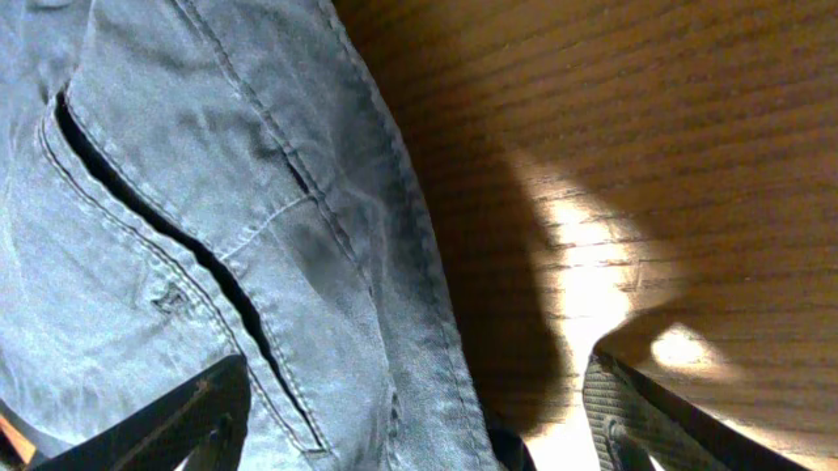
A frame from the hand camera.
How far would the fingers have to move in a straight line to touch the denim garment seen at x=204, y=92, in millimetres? Something like 89 millimeters.
